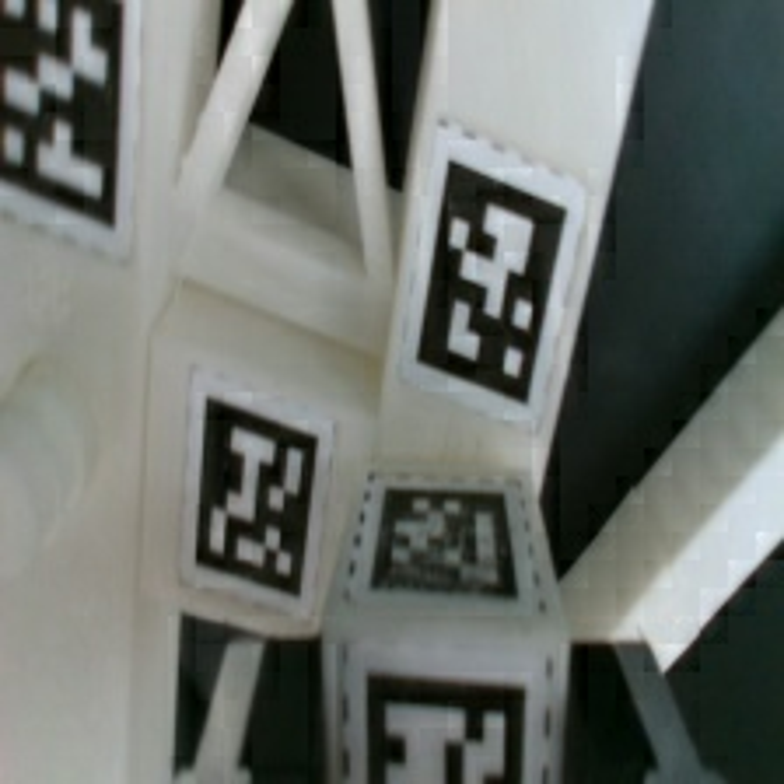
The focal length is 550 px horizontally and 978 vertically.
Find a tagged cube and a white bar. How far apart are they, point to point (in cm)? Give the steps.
Tagged cube: at (446, 642), depth ≈ 6.7 cm
White bar: at (362, 103), depth ≈ 9.5 cm
Offset in the image plane ≈ 4.6 cm
Depth offset = 9.5 - 6.7 = 2.8 cm
Total distance = √(offset in the image plane² + depth offset²) = √(4.6² + 2.8²) = 5.4 cm
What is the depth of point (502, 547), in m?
0.076
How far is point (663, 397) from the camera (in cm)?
19.6
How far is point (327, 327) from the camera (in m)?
0.103
